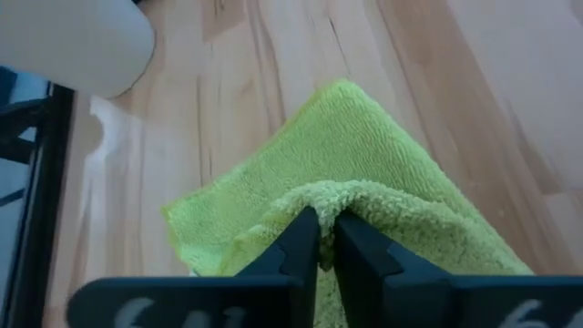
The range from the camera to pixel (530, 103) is 13.5 centimeters.
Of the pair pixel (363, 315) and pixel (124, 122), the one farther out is pixel (124, 122).
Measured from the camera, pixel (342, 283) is 8.7 centimeters away.
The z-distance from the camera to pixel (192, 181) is 21.3 centimeters.
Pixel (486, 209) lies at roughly 13.1 centimeters from the camera.
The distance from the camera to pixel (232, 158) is 20.2 centimeters.
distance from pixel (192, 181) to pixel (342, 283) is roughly 15.5 centimeters
